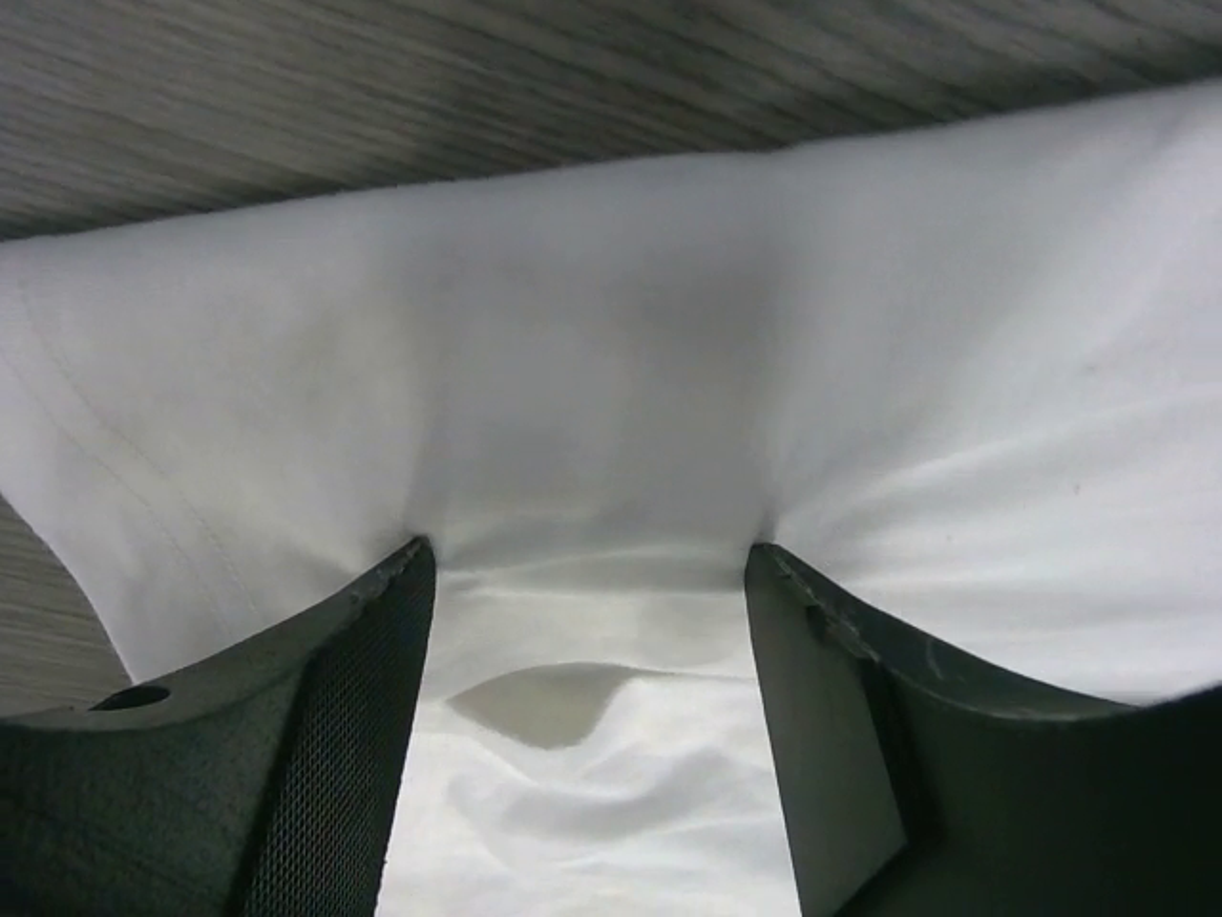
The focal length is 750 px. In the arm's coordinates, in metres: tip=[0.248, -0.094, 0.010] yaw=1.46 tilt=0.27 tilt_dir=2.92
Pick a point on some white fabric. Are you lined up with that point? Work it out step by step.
White fabric: pixel (913, 358)
Where the gripper would land: (596, 554)
Offset right in the image ≈ 0.052 m
Offset up in the image ≈ 0.045 m
Image right, in the arm's axes = (cos(yaw), sin(yaw)) = (cos(1.46), sin(1.46)) = (0.111, 0.994)
Image up, in the arm's axes = (-sin(yaw), cos(yaw)) = (-0.994, 0.111)
Move = offset right * image right + offset up * image up = 0.052 * (0.111, 0.994) + 0.045 * (-0.994, 0.111) = (-0.039, 0.057) m
Target = tip + move = (0.248, -0.094) + (-0.039, 0.057) = (0.209, -0.037) m
Distance to move = sqrt((-0.039)^2 + 0.057^2) = 0.069 m
Lined up (within 0.02 m)? 0.069 >= 0.02, so no
